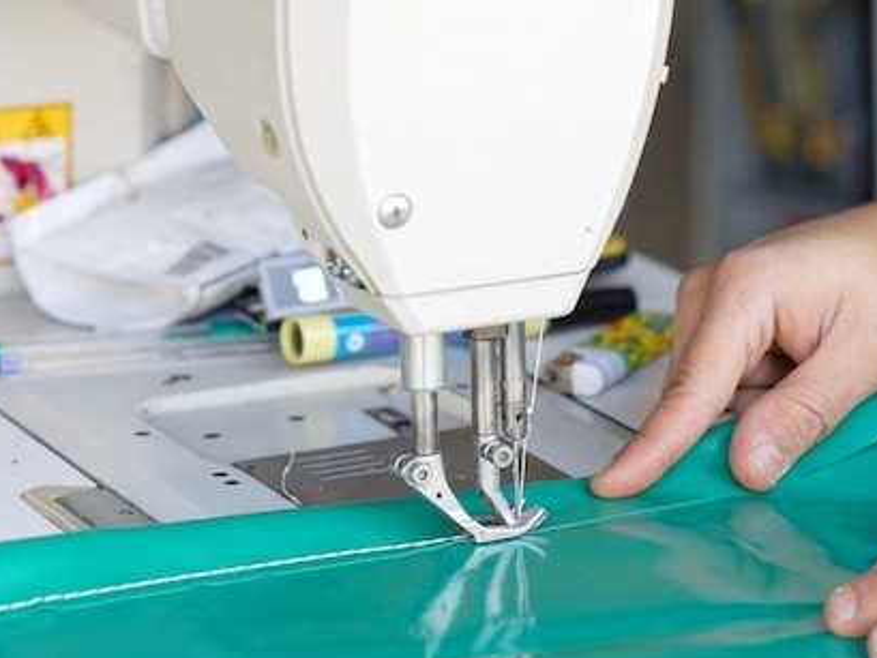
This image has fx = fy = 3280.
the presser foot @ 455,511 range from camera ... 87.3 centimetres.
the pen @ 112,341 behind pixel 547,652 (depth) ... 25.6 centimetres.
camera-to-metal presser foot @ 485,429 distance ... 85.2 centimetres.
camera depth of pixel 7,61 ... 110.3 centimetres.
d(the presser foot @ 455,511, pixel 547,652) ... 6.6 centimetres.
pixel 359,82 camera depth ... 78.3 centimetres.
